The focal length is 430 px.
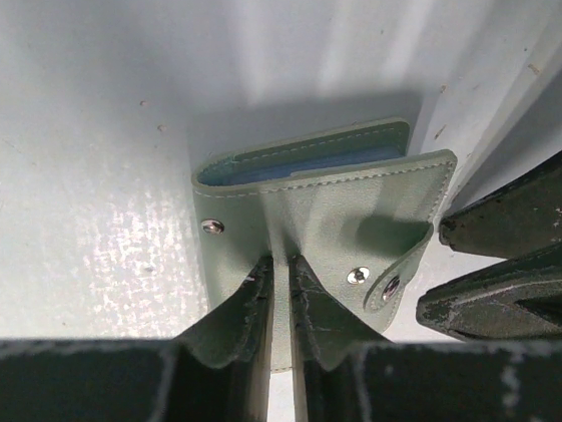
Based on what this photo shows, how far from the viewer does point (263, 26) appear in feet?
0.34

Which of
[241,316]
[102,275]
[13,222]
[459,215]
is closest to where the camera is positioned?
[241,316]

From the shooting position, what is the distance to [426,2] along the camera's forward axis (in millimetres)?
114

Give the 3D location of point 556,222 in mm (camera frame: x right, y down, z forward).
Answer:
(102, 4, 158)

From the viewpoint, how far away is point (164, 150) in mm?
118

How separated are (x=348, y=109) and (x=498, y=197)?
0.08 meters

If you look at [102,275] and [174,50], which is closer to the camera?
[174,50]

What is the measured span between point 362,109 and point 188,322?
0.345 feet

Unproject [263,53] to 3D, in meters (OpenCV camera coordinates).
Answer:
(-0.004, -0.040, 0.109)

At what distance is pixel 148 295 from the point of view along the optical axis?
0.504 ft

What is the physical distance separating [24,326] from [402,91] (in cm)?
14.4

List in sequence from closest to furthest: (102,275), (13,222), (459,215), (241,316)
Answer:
(241,316)
(13,222)
(102,275)
(459,215)

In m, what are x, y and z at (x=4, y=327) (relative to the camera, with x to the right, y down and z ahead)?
(-0.091, 0.038, 0.141)

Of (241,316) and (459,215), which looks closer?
(241,316)

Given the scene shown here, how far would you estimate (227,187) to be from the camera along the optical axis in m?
0.12

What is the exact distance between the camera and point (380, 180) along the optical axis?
5.18 inches

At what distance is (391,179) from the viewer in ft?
0.44

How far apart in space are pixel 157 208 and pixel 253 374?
0.07 metres

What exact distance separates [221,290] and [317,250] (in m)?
0.04

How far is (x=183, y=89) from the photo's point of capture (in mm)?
108

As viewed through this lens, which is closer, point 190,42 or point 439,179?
point 190,42

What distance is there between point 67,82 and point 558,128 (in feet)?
0.57

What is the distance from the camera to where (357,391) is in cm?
3.5
